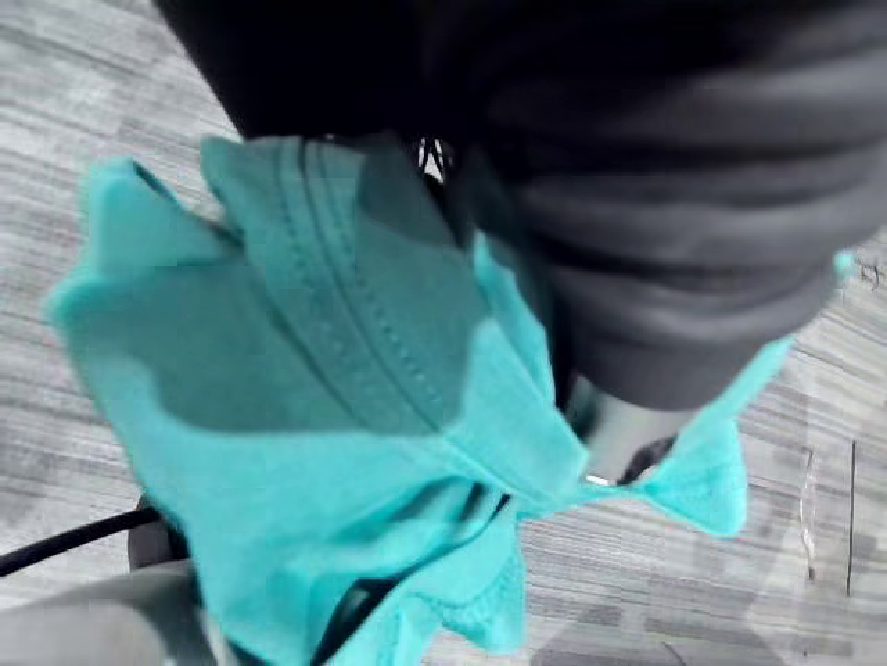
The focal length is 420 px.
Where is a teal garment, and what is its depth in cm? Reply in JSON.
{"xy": [319, 375], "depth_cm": 6.0}
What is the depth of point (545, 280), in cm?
6.0
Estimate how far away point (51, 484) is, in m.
0.492
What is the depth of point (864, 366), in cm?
95.9
